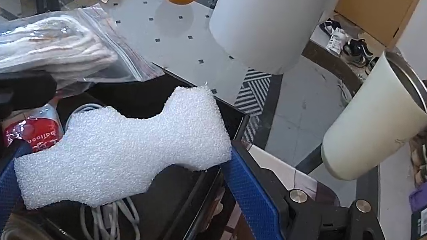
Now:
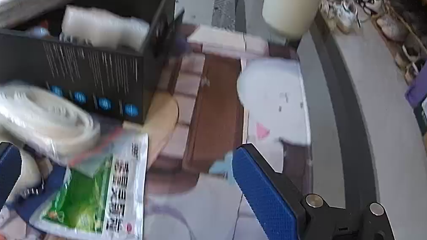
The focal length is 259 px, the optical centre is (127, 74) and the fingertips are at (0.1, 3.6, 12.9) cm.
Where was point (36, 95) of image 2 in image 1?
[21, 236]
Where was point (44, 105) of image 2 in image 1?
out of view
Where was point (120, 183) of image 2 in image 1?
out of view
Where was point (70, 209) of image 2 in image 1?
out of view
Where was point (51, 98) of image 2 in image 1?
out of view
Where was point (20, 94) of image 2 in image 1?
out of view
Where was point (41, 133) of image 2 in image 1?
out of view
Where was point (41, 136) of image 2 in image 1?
out of view
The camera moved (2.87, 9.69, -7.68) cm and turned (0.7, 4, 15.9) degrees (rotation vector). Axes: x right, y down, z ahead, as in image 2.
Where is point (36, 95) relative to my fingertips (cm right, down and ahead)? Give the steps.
In image 1: (21, 236)
Lens distortion: too large to triangulate
Depth by eye ≈ 19.2 cm
Right of the camera ≈ -7.1 cm
Down from the camera ≈ 1.6 cm
From the fingertips = (right, down, depth) - fingertips = (-7.1, 1.6, 19.2) - (0.1, 3.6, 12.9) = (-7.2, -2.0, 6.3) cm
Between the fingers? no
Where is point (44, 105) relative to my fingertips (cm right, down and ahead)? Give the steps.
In image 1: out of view, so can't triangulate
Depth by eye ≈ 18.3 cm
Right of the camera ≈ -6.1 cm
Down from the camera ≈ 2.3 cm
From the fingertips = (right, down, depth) - fingertips = (-6.1, 2.3, 18.3) - (0.1, 3.6, 12.9) = (-6.2, -1.3, 5.4) cm
Between the fingers? no
